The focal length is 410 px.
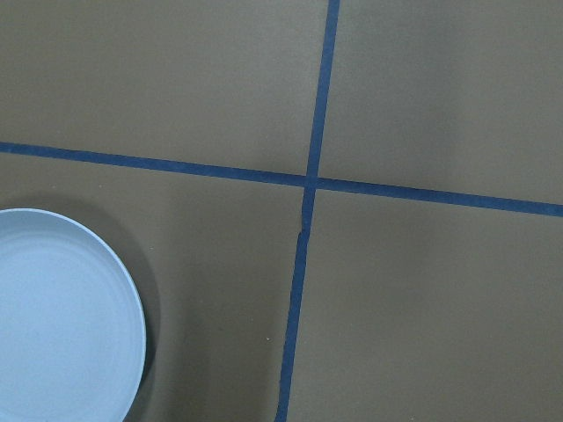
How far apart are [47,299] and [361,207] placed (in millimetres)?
301

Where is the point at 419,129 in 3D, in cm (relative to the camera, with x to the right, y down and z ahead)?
(12.1, -7.1, 36.0)

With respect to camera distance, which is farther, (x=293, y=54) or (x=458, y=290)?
(x=293, y=54)

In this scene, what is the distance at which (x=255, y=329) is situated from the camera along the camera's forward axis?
362 mm

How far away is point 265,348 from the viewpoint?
361 mm

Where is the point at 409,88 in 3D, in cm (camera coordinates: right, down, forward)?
(11.3, -10.8, 36.2)

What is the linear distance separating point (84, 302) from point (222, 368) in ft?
0.462

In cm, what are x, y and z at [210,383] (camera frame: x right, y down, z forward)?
(-6.4, 15.6, 36.3)

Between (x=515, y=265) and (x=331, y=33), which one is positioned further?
(x=331, y=33)

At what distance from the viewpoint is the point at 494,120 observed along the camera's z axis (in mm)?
355

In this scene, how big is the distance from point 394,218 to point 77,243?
11.22 inches

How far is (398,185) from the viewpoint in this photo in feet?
1.176

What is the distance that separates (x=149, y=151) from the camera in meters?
0.380

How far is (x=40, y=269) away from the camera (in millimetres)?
378

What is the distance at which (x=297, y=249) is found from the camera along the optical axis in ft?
1.191

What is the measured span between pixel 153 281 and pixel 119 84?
0.189 meters

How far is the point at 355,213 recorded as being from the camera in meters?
0.360

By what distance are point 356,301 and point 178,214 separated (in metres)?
0.179

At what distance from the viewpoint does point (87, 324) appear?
0.373 m

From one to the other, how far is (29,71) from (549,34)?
0.482 metres
